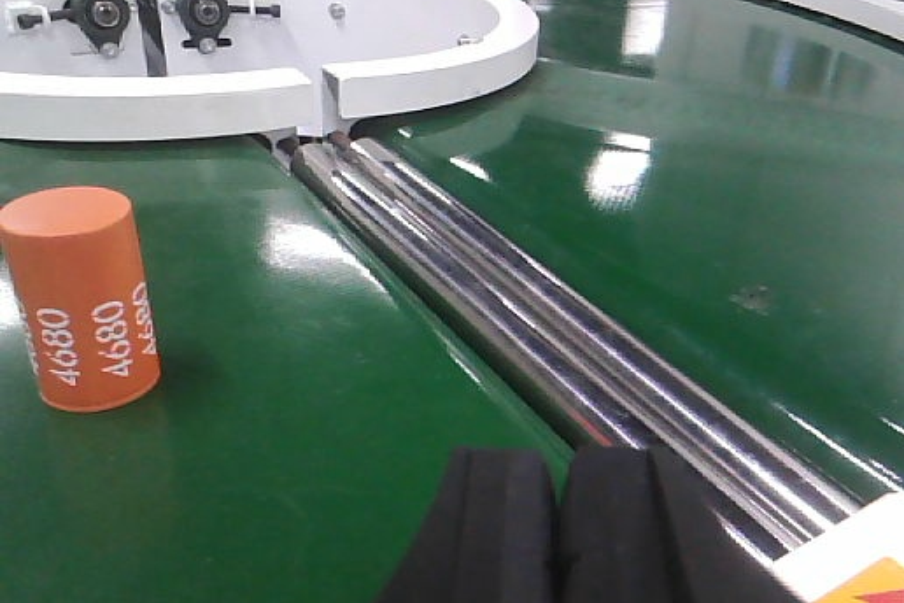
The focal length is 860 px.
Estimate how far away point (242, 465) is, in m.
0.32
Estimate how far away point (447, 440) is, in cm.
34.6
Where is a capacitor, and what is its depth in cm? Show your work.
Location: (79, 300)
Endpoints: (58, 188), (105, 409)
Size in the image = √((105 - 58)² + (409 - 188)²) = 226 px
True size ≈ 8.8 cm
Distance = focal length · true size / size in the image = 860 · 8.8 / 226 = 33.5 cm
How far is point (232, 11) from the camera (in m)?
1.04
